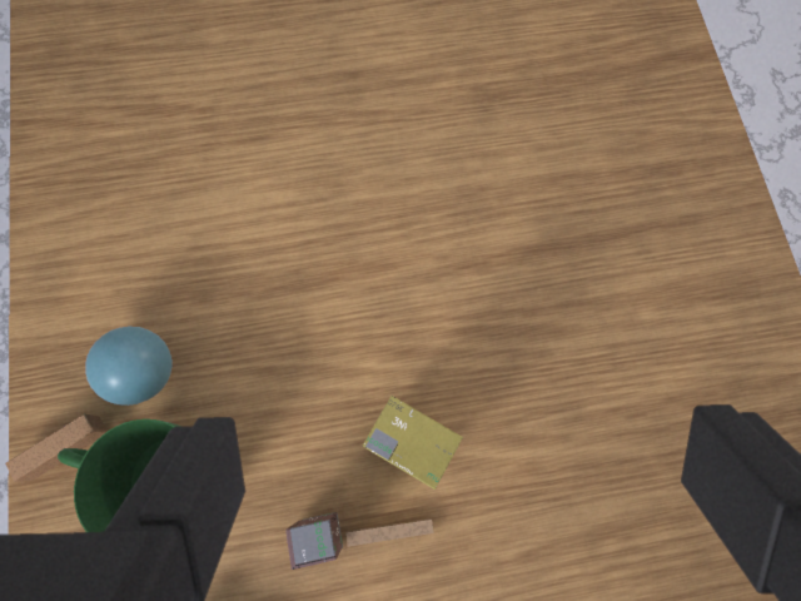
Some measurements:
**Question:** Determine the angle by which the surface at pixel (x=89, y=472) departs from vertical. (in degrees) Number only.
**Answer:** 1

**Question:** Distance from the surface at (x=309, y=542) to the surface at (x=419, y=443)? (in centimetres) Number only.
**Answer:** 12

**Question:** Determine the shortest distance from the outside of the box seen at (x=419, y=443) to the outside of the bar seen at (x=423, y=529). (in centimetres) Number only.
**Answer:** 3

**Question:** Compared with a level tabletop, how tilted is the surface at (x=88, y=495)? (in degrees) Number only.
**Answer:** 89

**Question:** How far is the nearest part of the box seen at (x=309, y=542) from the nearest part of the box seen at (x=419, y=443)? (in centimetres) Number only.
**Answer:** 6

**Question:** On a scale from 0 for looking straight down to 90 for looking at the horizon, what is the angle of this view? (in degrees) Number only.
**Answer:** 16

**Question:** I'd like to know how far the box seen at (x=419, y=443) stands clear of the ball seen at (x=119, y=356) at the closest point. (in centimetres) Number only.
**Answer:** 18

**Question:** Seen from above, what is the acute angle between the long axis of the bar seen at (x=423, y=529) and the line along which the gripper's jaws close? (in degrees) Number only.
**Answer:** 7

